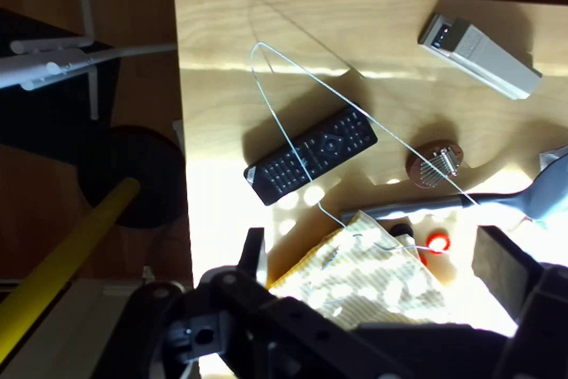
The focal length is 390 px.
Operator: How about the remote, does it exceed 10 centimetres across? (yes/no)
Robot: no
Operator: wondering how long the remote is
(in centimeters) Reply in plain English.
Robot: It's 15.8 centimetres long.
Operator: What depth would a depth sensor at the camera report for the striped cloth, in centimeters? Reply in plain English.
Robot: It's 52.0 centimetres away.
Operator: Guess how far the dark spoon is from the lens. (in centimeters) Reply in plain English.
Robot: Looks like 46.5 centimetres.
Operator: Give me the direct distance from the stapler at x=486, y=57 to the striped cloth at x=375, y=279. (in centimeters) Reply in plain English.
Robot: Estimated: 29.7 centimetres.
